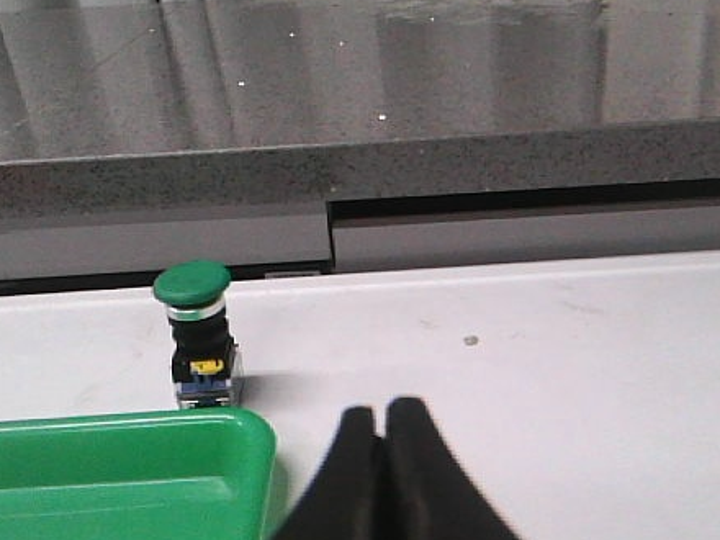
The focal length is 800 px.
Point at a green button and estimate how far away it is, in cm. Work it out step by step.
Position in the image: (197, 282)
Edge pixels: (154, 283), (228, 283)
Size in pixels = 228 − 154 = 74 px
Physical size ≈ 3.7 cm
Depth = focal length × physical size ÷ size in pixels = 800 × 3.7 ÷ 74 = 40.0 cm
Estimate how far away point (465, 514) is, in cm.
8.2
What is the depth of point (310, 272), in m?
0.574
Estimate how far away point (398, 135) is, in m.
0.523
